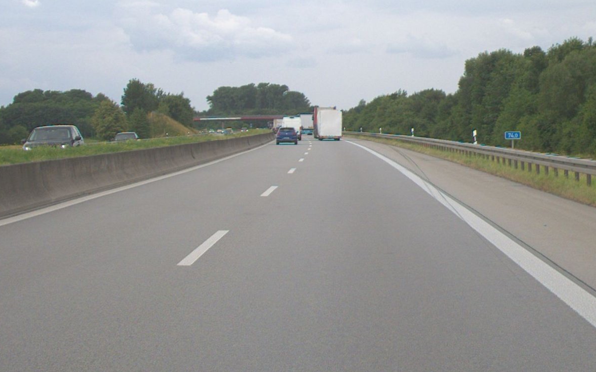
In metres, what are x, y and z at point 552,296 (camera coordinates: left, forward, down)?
(-2.27, 15.15, 0.98)

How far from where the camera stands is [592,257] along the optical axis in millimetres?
19429

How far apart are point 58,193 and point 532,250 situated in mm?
14169

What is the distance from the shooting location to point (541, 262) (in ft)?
61.7

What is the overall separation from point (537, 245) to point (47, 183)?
13310 millimetres

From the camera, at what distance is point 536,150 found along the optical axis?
172ft

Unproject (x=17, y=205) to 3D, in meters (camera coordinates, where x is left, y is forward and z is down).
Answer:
(4.70, 28.72, 0.33)

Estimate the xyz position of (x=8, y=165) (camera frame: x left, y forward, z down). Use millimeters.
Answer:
(5329, 31639, -384)

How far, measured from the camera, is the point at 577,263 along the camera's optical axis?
18.8 meters

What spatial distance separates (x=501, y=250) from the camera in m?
20.5

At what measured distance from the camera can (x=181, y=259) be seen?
763 inches

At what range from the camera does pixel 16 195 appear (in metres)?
29.2

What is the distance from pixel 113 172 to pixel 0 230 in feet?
52.5

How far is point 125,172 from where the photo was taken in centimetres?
4266

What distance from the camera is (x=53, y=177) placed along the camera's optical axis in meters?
32.9
